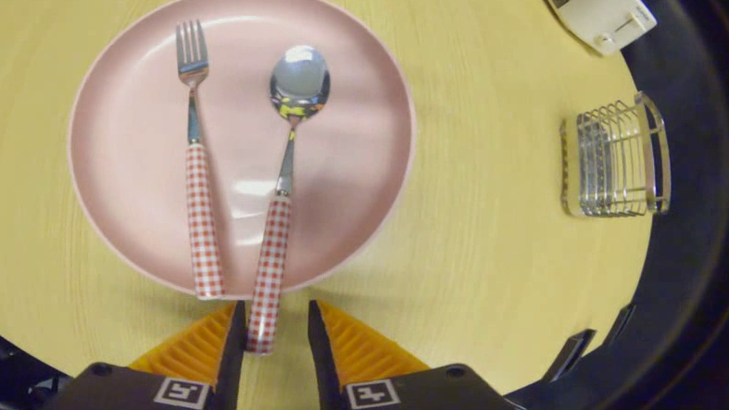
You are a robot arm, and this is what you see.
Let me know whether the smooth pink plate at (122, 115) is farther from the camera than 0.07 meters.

yes

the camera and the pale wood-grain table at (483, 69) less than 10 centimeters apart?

no

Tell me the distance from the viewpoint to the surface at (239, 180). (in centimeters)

15.5 centimeters

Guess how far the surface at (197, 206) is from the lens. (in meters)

0.125 meters

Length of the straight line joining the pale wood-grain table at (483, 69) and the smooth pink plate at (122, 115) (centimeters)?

27.7 centimeters

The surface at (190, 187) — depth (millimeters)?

127 millimeters

